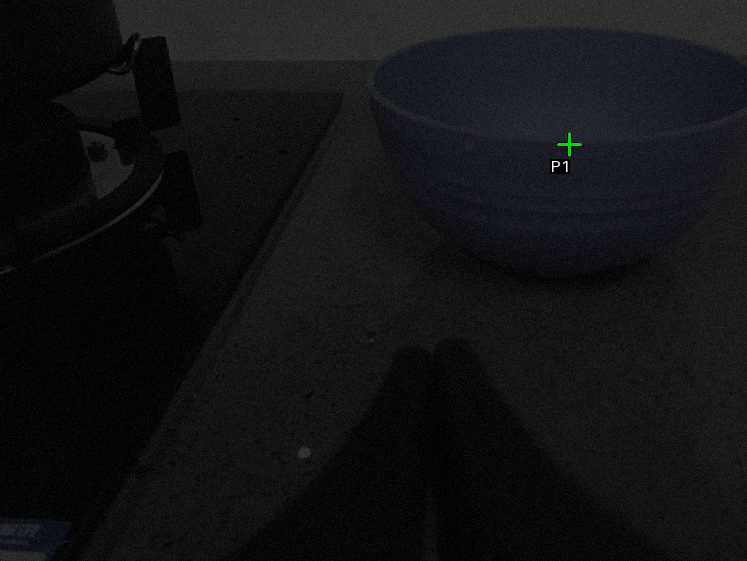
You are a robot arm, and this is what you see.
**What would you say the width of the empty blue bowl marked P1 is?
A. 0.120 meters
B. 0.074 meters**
A

